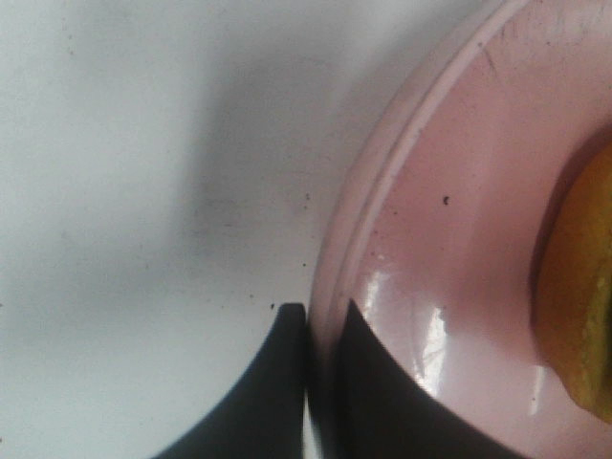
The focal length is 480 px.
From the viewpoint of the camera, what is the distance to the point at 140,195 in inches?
5.47

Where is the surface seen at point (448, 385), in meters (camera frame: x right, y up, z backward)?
(0.039, -0.048, -0.132)

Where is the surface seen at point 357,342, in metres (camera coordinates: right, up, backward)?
(0.010, -0.027, -0.097)

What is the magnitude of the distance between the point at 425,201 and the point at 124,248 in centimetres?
8.7

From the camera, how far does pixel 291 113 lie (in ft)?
0.50

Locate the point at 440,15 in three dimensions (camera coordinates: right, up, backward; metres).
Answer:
(0.046, 0.067, -0.165)

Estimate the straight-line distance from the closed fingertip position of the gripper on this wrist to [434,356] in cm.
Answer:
3.6

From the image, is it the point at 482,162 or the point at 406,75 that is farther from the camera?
the point at 406,75

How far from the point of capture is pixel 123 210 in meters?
0.14

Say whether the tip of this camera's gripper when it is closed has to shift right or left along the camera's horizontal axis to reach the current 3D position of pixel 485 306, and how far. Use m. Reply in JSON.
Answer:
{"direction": "right", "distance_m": 0.050}

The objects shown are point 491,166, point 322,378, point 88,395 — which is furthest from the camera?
point 88,395

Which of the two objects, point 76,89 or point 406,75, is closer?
point 76,89

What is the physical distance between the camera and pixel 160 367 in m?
0.16

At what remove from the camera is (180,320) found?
0.509 ft

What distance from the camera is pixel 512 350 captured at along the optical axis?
0.14 m

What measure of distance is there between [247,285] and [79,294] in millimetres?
51

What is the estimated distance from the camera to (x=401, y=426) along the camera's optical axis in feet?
0.23

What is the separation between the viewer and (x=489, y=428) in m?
0.14

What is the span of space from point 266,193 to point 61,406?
90 mm

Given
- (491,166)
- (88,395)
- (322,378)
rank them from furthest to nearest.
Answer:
(88,395) → (491,166) → (322,378)

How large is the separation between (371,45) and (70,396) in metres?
0.14

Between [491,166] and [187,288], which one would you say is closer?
[491,166]

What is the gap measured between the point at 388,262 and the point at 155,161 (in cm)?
7.2

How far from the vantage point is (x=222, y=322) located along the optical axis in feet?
0.53

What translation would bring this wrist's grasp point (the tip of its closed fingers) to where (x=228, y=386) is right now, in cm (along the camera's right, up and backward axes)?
(-2.8, -3.0, -4.8)

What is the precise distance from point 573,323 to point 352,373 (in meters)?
0.08

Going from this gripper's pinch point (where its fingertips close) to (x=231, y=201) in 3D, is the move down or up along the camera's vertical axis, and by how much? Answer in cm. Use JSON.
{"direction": "up", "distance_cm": 3.5}
